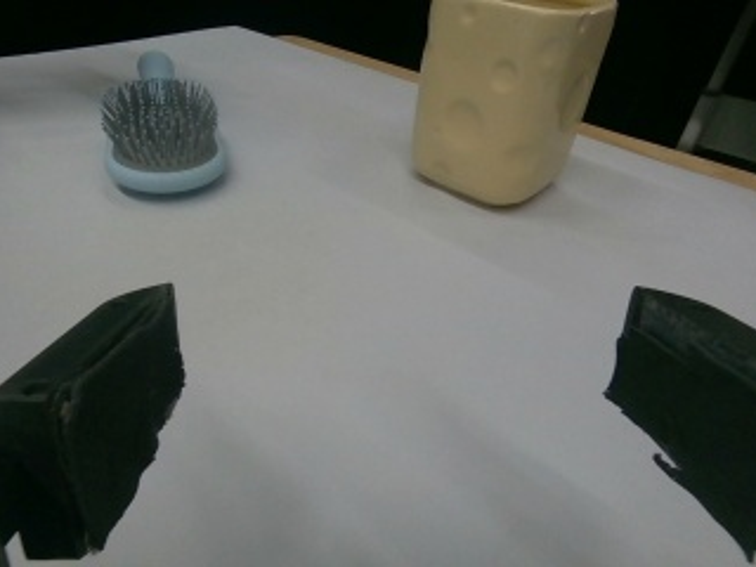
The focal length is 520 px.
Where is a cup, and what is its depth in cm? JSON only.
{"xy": [513, 50], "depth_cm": 25.7}
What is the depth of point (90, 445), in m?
0.064
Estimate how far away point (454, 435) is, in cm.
18.0
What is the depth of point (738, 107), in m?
1.381
